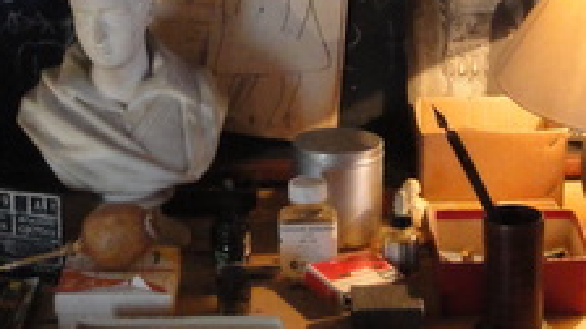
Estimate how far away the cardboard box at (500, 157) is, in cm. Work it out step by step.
Edges: (418, 150), (568, 150)
True span parallel to the image plane ~ 17.7 cm
Span in the image = 568 - 418 = 150 px
Focal length ~ 1460 px
Distance from the camera = focal length * true span / span in the image = 1460 * 17.7 / 150 = 172.3 cm
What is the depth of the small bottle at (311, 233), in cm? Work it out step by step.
Edges: (297, 175), (301, 277)
True span parallel to the image plane ~ 11.4 cm
Span in the image = sqrt((301 - 297)**2 + (277 - 175)**2) = 102 px
Distance from the camera = focal length * true span / span in the image = 1460 * 11.4 / 102 = 163.2 cm
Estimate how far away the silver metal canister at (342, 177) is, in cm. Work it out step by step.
Edges: (339, 127), (340, 249)
True span parallel to the image plane ~ 14.0 cm
Span in the image = sqrt((340 - 339)**2 + (249 - 127)**2) = 122 px
Distance from the camera = focal length * true span / span in the image = 1460 * 14.0 / 122 = 167.5 cm
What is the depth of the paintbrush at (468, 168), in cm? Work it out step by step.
Edges: (437, 107), (492, 213)
True span parallel to the image plane ~ 12.5 cm
Span in the image = sqrt((492 - 437)**2 + (213 - 107)**2) = 119 px
Distance from the camera = focal length * true span / span in the image = 1460 * 12.5 / 119 = 153.4 cm
